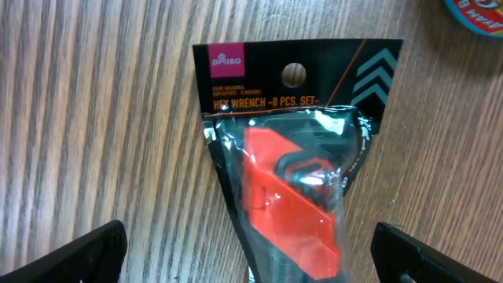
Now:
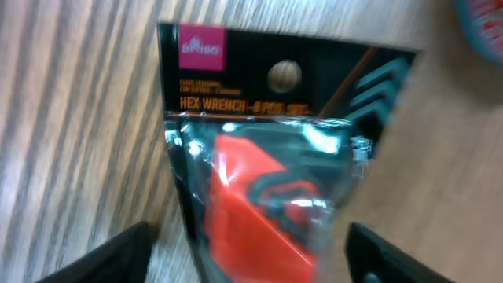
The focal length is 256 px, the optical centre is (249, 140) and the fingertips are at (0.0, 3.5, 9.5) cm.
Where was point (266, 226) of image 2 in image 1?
[293, 193]
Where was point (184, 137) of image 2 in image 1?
[219, 132]
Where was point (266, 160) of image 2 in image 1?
[286, 144]
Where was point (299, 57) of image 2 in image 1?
[305, 58]
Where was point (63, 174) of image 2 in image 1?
[128, 172]
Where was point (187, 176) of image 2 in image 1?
[225, 163]
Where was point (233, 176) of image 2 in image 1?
[261, 159]
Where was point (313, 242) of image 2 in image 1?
[332, 203]
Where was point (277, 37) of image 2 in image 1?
[285, 43]
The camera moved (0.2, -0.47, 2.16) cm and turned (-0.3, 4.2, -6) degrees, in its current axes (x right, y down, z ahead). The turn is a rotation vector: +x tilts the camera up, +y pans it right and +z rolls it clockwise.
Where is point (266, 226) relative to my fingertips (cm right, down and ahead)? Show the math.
Same point in image 1: (293, 193)
Lens distortion: small
With the camera's turn undone = (293, 193) rotated by (0.3, -4.2, 6) degrees = (268, 194)
Disparity in y = 194 − 226 = -32 px
Pixels from centre = 194 − 140 = 54 px
Depth = (focal length × move down − pixels from centre × move ahead) ÷ disparity = (256 × (-0.47) − 54 × 2.16) ÷ (-32) = (-120.32 − 116.64) ÷ (-32) = -236.96 ÷ (-32) = 7.4 cm
Right of the camera = (x − centre x) × depth ÷ focal length = (266 − 249) × 7.4 ÷ 256 = 0.5 cm
Down from the camera = (y − centre y) × depth ÷ focal length = (226 − 140) × 7.4 ÷ 256 = 2.5 cm
Offset = (right, down, depth) − fingertips = (0.5, 2.5, 7.4) − (0.0, 3.5, 9.5) = (0.5, -1.0, -2.1) cm
Between the fingers? maybe
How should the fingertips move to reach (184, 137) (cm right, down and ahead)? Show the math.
Same point in image 1: (219, 132)
Lens distortion: small
With the camera's turn undone = (219, 132) rotated by (0.3, -4.2, 6) degrees = (201, 126)
Disparity in x = 201 − 184 = 17 px
Pixels from centre = 201 − 249 = -48 px
Depth = (focal length × move right − pixels from centre × move ahead) ÷ disparity = (256 × 0.2 − (-48) × 2.16) ÷ 17 = (51.2 − (-103.68)) ÷ 17 = 154.88 ÷ 17 = 9.1 cm
Right of the camera = (x − centre x) × depth ÷ focal length = (184 − 249) × 9.1 ÷ 256 = -2.3 cm
Down from the camera = (y − centre y) × depth ÷ focal length = (137 − 140) × 9.1 ÷ 256 = -0.1 cm
Offset = (right, down, depth) − fingertips = (-2.3, -0.1, 9.1) − (0.0, 3.5, 9.5) = (-2.3, -3.6, -0.4) cm
Between the fingers? no
